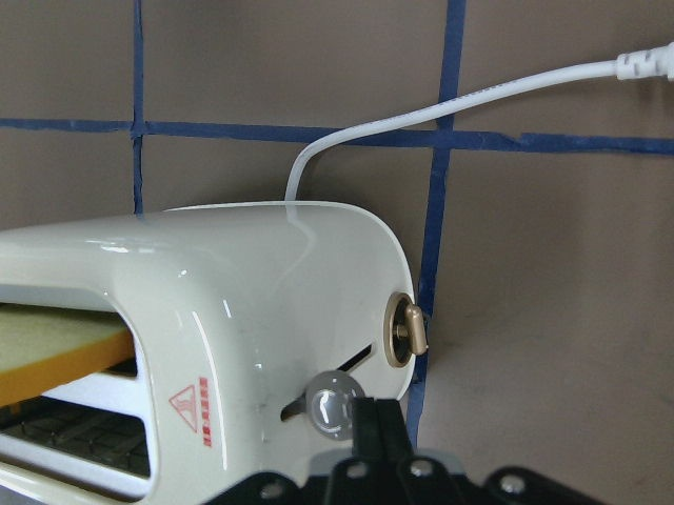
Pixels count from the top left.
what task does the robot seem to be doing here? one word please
toasting

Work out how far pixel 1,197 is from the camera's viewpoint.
roughly 18.8 inches

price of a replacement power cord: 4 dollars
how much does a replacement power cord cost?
4 dollars

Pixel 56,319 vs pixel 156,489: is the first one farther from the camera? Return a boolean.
true

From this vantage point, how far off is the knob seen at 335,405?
roughly 6.4 inches

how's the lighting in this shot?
it's a bit dim, with some bright reflections on the shiny white surface.

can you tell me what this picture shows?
a white toaster with a yellow and orange slab in one slot sits on a brown surface marked with blue tape, with a black gripper near its lever.

